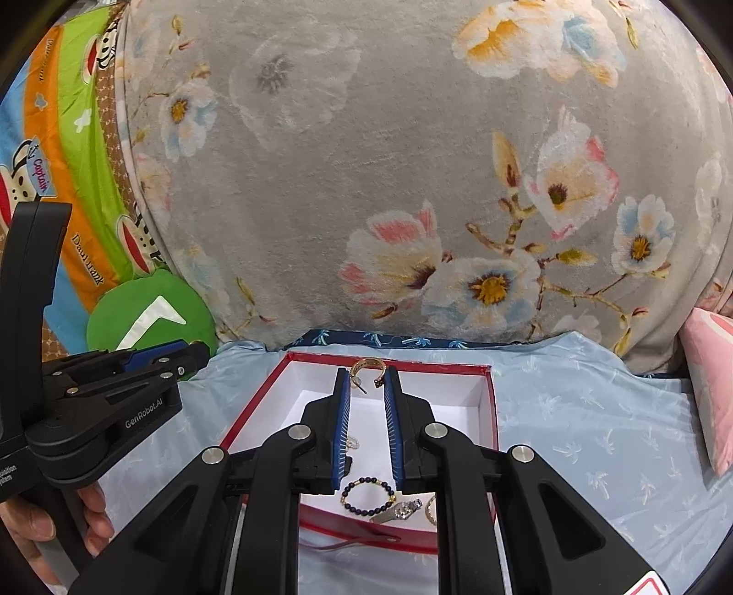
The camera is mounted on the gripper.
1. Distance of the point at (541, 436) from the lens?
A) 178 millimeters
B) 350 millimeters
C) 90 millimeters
B) 350 millimeters
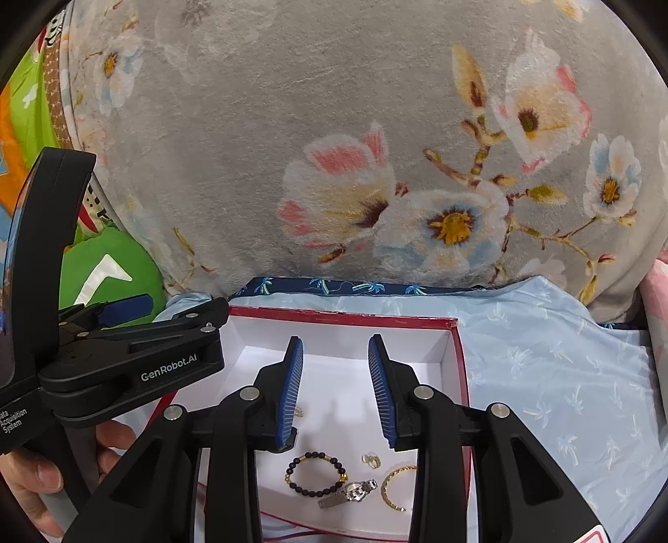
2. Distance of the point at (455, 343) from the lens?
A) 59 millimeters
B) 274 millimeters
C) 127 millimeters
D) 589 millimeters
B) 274 millimeters
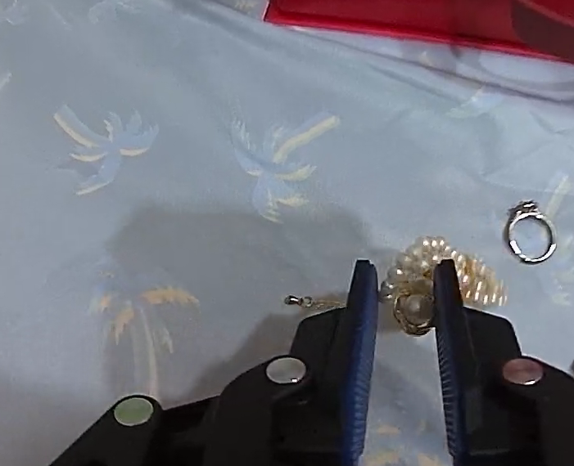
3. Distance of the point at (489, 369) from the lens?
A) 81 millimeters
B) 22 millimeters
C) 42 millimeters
A) 81 millimeters
